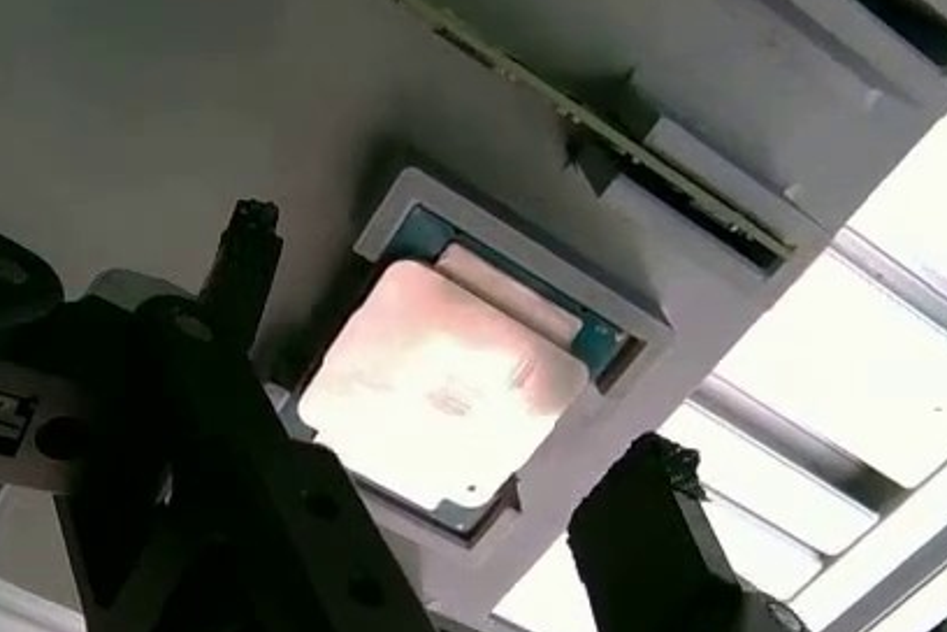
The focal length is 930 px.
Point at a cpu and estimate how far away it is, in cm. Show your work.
Position in the image: (444, 396)
Endpoints: (344, 327), (525, 461)
Size in pixels = √((525 − 344)² + (461 − 327)²) = 225 px
Real size ≈ 4.3 cm
Distance from the camera = focal length × real size ÷ size in pixels = 930 × 4.3 ÷ 225 = 17.8 cm
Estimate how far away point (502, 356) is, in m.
0.164
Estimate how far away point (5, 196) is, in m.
0.166
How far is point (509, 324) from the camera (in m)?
0.162
